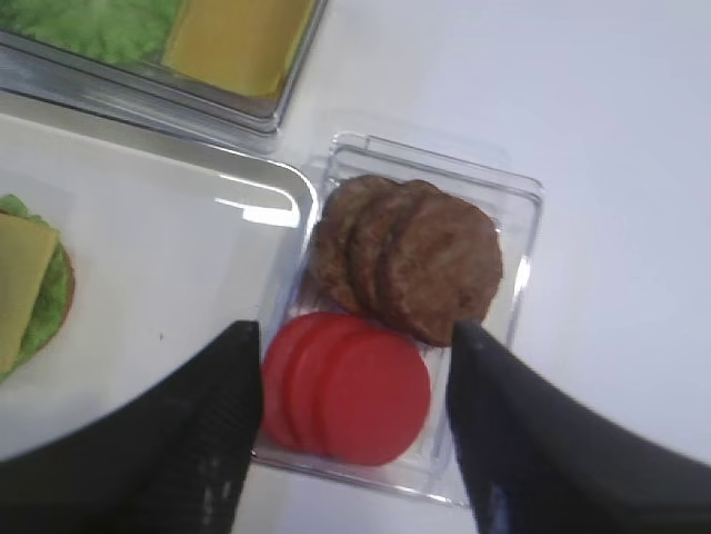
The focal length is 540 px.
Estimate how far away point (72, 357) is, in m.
0.338
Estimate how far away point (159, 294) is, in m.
0.348
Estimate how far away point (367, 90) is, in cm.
38.4
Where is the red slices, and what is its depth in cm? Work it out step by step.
Position in the image: (350, 391)
Edges: (328, 459), (362, 319)
Size in the image = √((362 − 328)² + (459 − 319)²) = 144 px
Physical size ≈ 8.0 cm
Distance from the camera = focal length × physical size ÷ size in the image = 540 × 8.0 ÷ 144 = 30.0 cm
